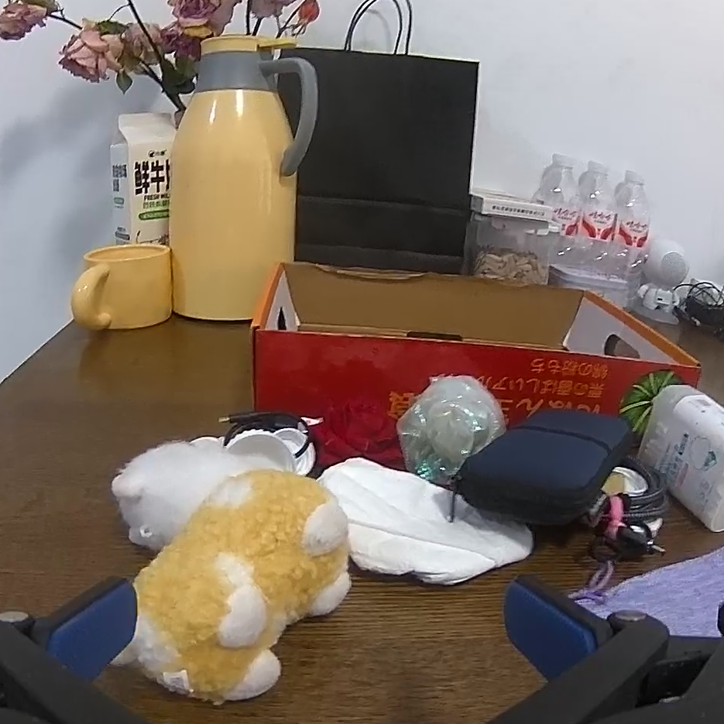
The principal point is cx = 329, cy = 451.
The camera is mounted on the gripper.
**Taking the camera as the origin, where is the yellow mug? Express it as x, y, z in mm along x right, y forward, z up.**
(-207, 557, 152)

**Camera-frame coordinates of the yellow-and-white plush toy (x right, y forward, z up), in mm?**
(-23, 203, -43)

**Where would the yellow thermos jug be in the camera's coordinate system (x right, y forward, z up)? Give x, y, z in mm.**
(-85, 529, 282)

